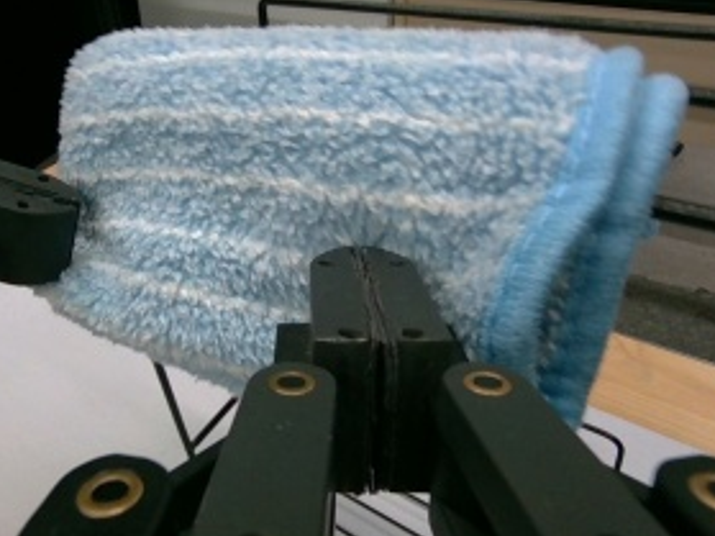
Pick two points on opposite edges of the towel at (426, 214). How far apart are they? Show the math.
Physical size ≈ 14.2 cm
Endpoints: (68, 179), (644, 236)
Size in pixels = √((644 − 68)² + (236 − 179)²) = 579 px
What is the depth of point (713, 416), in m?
0.372
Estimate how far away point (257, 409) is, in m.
0.062
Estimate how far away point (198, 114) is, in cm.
13.7
